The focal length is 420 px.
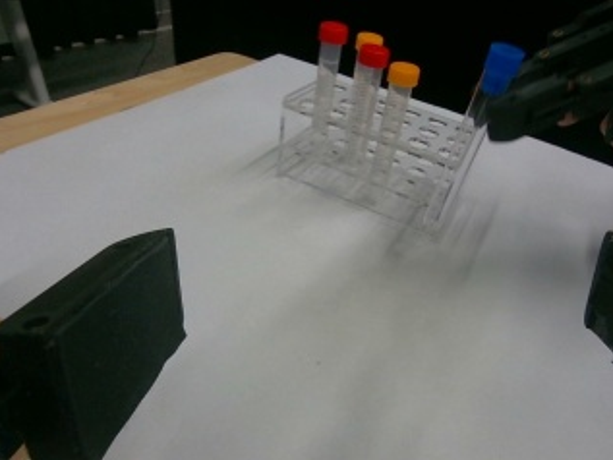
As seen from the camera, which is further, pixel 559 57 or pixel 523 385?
pixel 523 385

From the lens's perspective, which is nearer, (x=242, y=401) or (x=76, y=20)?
(x=242, y=401)

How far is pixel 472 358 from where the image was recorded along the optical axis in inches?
9.76

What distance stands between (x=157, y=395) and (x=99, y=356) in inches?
6.66

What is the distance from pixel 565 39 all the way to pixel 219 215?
0.257 m

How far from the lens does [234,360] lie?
0.771 feet

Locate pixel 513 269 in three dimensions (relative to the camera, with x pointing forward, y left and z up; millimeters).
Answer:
(315, -162, -31)

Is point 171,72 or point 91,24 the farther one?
point 91,24

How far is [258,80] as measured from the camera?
0.552m

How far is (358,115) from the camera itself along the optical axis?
32.0cm

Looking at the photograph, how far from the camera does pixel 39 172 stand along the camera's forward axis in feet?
1.147

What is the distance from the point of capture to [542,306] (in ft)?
0.940

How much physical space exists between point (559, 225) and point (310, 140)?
0.243 m

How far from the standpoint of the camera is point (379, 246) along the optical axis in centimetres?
32.1

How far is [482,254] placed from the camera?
0.326m

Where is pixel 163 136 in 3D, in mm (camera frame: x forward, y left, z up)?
(415, 136, 90)

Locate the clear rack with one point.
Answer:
[370,151]

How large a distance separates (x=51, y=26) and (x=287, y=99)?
2.162 meters
